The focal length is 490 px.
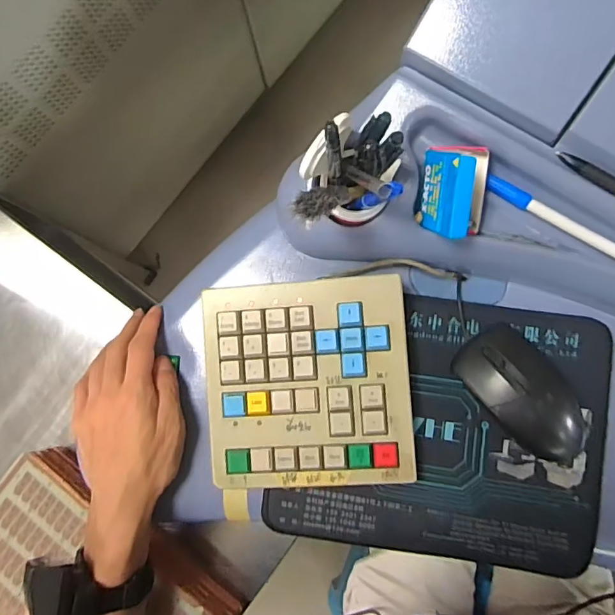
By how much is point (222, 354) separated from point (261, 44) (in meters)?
0.839

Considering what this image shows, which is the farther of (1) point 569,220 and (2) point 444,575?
(2) point 444,575

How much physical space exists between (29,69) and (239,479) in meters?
0.573

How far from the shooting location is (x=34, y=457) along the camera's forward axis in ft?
1.534

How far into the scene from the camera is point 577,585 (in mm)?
569

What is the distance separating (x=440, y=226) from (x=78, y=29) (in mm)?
568

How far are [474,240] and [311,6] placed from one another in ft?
2.985

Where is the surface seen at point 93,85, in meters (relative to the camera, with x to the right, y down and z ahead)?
(-0.311, -0.322, 0.718)

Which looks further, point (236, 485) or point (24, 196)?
point (24, 196)

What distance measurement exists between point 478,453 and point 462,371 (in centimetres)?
6.7

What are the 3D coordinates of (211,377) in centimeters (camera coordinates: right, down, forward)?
(-7.5, 5.4, 38.5)

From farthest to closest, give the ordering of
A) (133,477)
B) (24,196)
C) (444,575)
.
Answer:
(24,196) → (444,575) → (133,477)

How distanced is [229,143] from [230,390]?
0.910m

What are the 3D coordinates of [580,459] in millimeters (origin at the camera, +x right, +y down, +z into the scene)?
(208, 116, 376)

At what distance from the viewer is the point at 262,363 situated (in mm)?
378

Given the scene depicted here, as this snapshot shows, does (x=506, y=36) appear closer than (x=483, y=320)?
Yes

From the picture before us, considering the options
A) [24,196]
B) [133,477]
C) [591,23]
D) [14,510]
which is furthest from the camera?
[24,196]

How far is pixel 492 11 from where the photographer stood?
335mm

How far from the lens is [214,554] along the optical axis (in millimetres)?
499

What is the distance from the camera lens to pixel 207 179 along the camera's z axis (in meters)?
1.183

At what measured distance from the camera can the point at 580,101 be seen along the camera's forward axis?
0.325 metres

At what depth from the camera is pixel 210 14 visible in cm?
82.9

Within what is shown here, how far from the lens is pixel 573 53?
323 millimetres
